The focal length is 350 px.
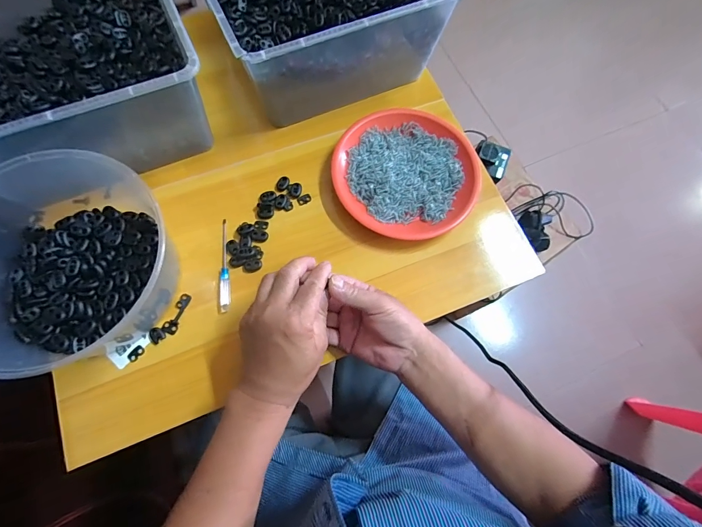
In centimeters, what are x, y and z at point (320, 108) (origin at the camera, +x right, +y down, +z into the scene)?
(-4.3, -22.0, 49.9)

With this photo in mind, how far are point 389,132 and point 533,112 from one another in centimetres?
163.8

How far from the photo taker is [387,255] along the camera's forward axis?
46.2 cm

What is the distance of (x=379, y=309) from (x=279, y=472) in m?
0.277

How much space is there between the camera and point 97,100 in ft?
1.116

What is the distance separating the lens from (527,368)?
915 mm

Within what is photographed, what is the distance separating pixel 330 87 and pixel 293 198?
0.159 metres

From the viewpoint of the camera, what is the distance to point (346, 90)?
1.616 ft

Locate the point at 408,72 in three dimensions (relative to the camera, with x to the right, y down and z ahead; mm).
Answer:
(86, -287, 525)

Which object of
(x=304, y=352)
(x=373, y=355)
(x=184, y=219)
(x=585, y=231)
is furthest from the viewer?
(x=585, y=231)

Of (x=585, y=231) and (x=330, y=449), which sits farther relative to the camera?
(x=585, y=231)

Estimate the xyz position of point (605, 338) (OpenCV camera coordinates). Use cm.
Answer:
(68.6, 20.1, 94.3)

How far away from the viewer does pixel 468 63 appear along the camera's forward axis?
1.974 metres

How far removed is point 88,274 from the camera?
0.403 meters

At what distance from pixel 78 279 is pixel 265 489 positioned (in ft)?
1.115

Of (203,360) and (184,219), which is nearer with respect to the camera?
(203,360)

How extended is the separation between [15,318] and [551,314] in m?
1.050

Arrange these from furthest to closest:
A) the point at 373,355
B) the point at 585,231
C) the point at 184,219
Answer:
the point at 585,231
the point at 184,219
the point at 373,355

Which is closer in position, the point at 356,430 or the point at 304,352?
the point at 304,352

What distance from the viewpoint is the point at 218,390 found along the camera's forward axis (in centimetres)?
39.9

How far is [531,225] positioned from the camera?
70.8cm

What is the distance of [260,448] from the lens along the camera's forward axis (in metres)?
0.314

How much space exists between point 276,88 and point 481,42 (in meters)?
1.893
